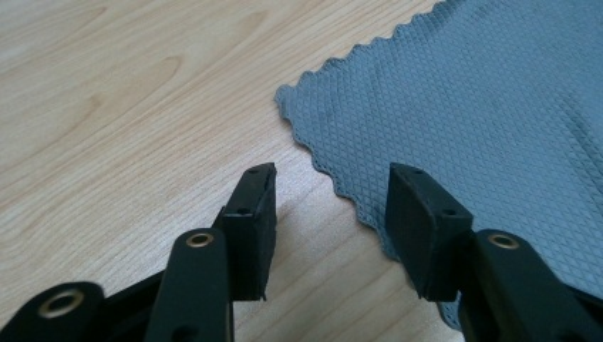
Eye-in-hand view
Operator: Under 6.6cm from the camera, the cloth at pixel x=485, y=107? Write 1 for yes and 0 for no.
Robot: 0
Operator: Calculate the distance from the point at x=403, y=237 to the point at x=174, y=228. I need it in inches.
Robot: Best guess: 3.2in.
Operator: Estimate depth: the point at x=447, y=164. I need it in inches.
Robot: Roughly 4.6in.
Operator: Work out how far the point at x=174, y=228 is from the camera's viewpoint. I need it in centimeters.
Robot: Roughly 11.3cm.
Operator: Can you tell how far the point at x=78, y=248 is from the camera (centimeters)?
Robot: Somewhere near 11.3cm.
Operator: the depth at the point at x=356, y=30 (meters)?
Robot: The depth is 0.152m.
